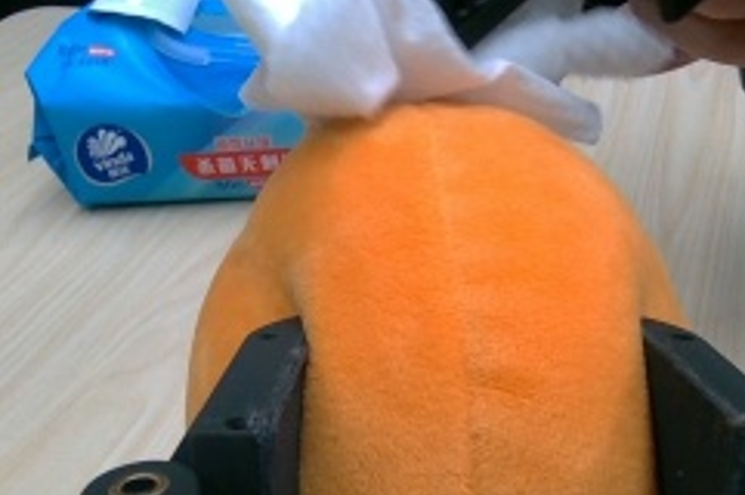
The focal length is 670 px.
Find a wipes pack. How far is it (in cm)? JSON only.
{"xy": [149, 137], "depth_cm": 29.4}
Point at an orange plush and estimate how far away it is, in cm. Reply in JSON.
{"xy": [455, 252], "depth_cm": 9.1}
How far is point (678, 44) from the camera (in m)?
0.18
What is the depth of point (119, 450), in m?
0.22
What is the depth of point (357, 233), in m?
0.09
